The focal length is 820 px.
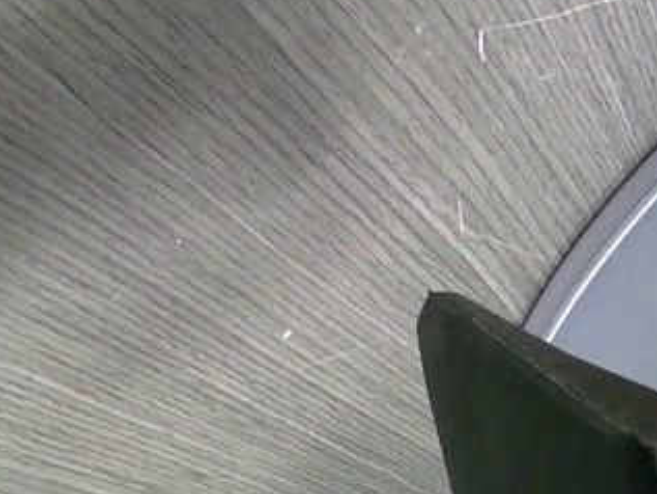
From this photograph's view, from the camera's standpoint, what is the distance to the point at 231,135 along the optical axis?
0.157 metres

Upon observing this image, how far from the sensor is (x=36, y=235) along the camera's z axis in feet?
0.475

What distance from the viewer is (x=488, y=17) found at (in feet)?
0.584

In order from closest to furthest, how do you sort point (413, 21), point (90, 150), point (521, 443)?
point (521, 443) → point (90, 150) → point (413, 21)

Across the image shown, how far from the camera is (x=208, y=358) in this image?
0.191 m

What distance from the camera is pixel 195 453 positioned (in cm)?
20.9

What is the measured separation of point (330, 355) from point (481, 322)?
0.307ft

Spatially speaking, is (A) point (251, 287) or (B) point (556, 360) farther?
(A) point (251, 287)

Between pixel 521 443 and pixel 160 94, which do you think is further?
pixel 160 94

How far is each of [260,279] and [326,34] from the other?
5.8 cm

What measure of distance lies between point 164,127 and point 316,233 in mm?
52

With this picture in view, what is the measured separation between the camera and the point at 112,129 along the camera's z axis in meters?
0.141

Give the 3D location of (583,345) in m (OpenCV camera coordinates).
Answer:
(0.075, 0.029, 0.258)

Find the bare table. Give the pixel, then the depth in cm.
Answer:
(166,119), 14.6 cm

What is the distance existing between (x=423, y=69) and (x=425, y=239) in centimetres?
5.0

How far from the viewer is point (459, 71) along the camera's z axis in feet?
0.598

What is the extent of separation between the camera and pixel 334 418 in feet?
0.772

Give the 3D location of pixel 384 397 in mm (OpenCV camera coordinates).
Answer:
(15, 43, 243)
